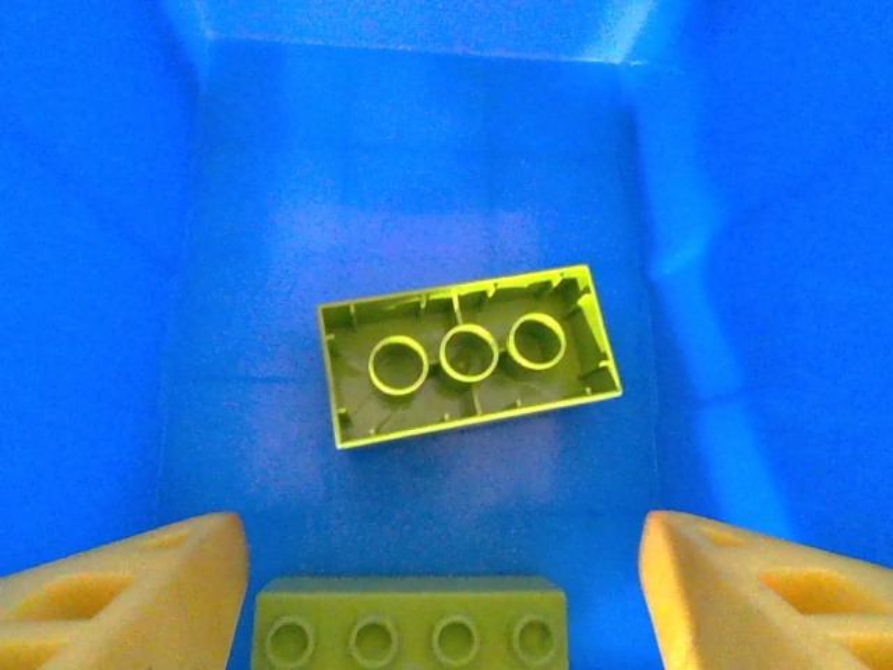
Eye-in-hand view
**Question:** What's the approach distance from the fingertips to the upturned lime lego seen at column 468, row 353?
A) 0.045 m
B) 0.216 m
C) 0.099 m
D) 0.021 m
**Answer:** A) 0.045 m

